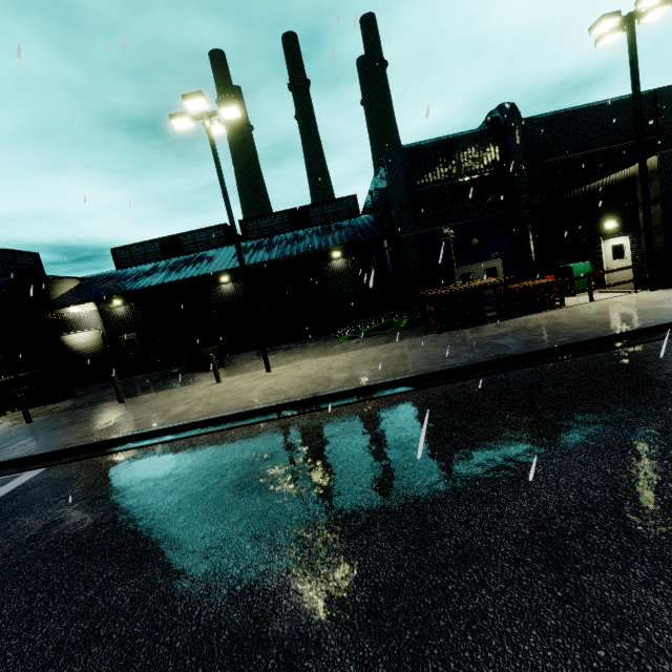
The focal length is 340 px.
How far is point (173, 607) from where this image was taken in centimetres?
352

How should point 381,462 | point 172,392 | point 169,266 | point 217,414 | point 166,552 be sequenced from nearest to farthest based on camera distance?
point 166,552 < point 381,462 < point 217,414 < point 172,392 < point 169,266

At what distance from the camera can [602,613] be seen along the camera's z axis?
261 centimetres

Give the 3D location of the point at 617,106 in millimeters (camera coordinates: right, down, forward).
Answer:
(16440, -13379, 19594)

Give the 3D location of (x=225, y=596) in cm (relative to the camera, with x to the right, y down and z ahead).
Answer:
(-116, 273, 352)

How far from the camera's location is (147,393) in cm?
1543

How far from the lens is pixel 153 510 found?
18.0ft

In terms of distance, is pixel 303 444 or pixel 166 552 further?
pixel 303 444

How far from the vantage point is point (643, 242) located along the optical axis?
44.2 ft

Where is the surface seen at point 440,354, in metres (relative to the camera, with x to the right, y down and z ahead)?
(3.26, 0.57, 10.47)

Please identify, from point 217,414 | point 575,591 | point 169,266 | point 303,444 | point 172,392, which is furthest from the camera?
point 169,266

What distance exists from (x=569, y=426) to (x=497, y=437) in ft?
3.63

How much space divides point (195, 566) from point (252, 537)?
0.70 meters

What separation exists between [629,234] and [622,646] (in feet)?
56.0

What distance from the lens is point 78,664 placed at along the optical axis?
312 centimetres

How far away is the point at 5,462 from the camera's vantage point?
9062 mm

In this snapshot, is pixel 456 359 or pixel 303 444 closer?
pixel 303 444

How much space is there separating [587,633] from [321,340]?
1817 centimetres

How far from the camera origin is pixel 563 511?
12.1 feet

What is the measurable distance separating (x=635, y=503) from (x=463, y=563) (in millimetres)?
2008

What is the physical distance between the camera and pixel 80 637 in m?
3.40

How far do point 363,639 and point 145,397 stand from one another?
1360 centimetres

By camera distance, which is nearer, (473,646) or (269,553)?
(473,646)
